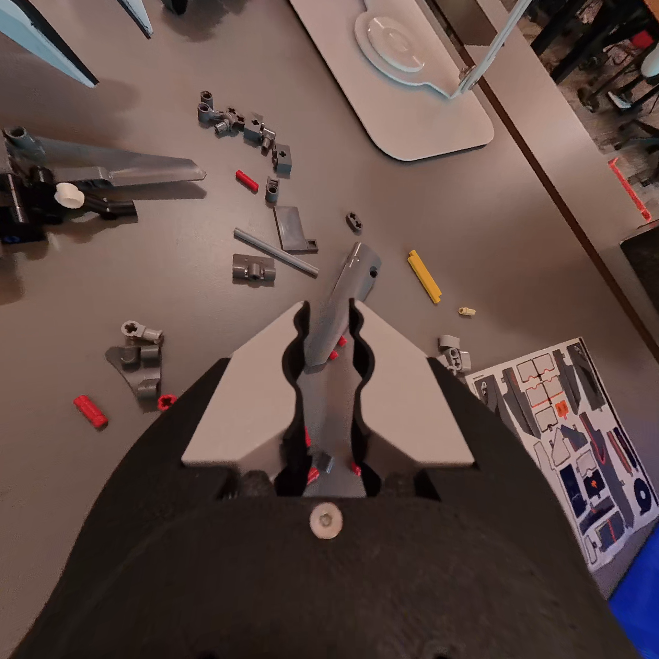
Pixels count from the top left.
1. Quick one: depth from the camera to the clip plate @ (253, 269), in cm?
15.8 cm
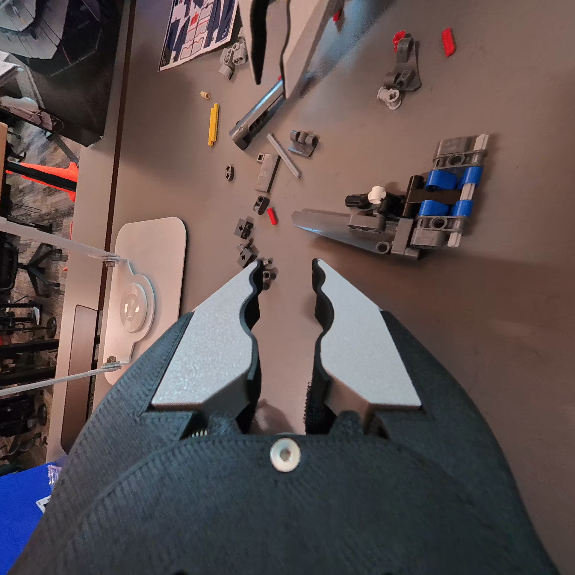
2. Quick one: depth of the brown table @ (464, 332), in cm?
13.3 cm
